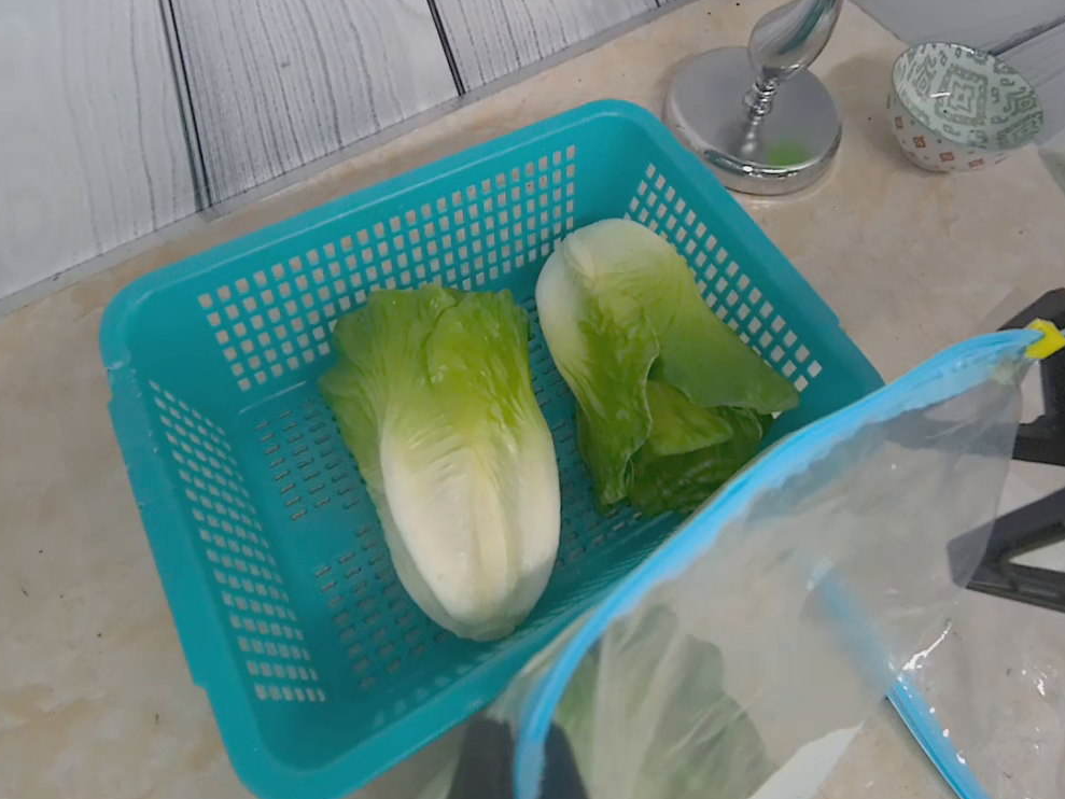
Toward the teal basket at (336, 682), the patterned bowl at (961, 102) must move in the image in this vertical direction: down.
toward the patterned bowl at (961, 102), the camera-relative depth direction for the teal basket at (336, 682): farther
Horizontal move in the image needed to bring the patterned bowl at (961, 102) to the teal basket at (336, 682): left.
